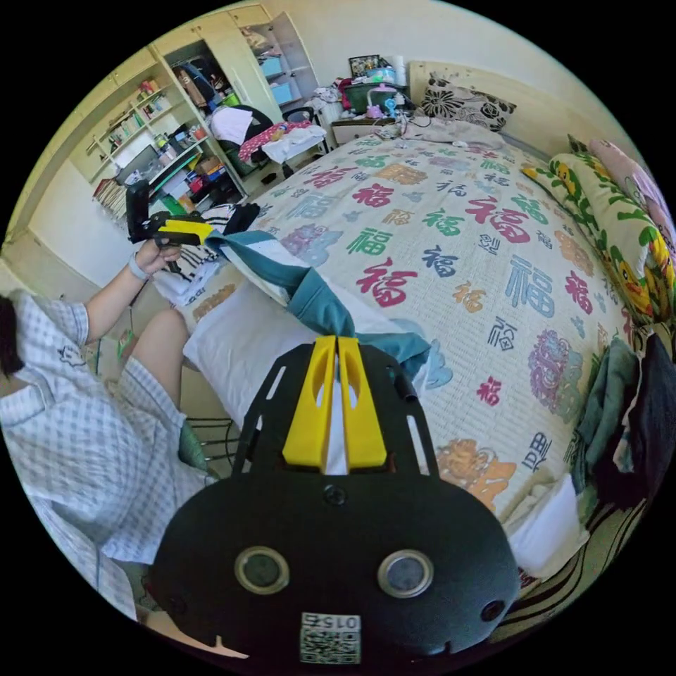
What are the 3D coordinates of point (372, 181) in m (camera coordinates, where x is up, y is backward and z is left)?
(0.535, -0.520, -0.103)

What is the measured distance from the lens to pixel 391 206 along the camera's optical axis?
0.457 meters

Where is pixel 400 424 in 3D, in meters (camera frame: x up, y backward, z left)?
(-0.030, -0.069, -0.022)

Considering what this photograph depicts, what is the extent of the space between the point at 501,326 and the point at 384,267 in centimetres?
25.6

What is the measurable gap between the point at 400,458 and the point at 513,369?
0.342 m

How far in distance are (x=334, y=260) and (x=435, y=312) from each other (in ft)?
0.798

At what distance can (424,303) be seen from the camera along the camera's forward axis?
337 millimetres

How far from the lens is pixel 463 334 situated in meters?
0.303

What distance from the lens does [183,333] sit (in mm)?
475

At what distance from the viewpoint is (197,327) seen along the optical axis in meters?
0.448

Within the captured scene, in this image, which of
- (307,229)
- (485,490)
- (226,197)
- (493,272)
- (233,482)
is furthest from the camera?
(226,197)

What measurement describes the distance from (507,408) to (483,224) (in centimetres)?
43.4

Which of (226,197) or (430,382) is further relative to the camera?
(226,197)

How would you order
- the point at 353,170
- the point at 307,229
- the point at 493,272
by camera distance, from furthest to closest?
the point at 353,170, the point at 307,229, the point at 493,272

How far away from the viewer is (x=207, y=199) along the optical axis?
1559mm

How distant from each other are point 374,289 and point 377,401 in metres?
0.324

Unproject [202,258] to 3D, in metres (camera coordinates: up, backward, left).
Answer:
(0.261, -0.484, 0.421)

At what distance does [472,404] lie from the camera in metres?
0.263

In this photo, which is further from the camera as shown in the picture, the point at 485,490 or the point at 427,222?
the point at 427,222

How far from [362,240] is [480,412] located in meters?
0.426

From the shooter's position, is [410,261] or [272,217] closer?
[410,261]

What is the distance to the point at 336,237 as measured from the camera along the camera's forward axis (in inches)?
17.77

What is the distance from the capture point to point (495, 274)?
322 millimetres
